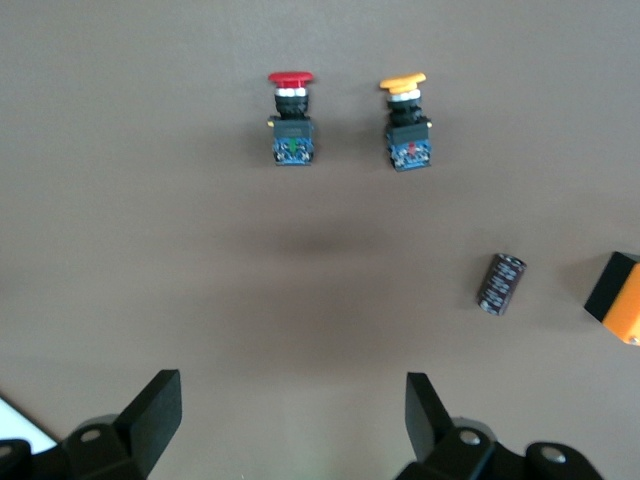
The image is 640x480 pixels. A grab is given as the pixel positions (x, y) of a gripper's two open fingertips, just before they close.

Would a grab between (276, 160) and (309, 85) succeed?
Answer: No

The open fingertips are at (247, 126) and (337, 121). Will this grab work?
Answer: Yes

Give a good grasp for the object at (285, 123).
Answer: [[259, 119], [324, 119]]

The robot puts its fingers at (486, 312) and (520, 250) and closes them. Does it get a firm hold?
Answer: Yes

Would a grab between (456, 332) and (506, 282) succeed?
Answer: No

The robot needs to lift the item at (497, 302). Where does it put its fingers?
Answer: [[476, 309], [524, 253]]

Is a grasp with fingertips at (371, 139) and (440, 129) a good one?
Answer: Yes

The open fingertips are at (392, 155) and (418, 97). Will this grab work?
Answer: No

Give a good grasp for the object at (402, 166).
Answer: [[373, 128], [436, 116]]

